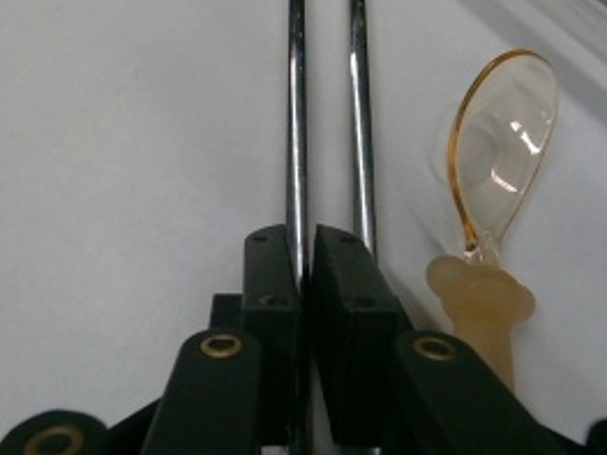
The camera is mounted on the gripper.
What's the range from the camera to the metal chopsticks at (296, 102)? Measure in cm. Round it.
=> about 13 centimetres
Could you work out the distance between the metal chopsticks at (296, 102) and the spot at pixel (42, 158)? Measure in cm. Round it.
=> about 7 centimetres
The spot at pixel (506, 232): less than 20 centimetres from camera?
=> yes
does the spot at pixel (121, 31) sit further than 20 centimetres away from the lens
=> no
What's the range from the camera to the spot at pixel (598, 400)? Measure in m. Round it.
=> about 0.11 metres
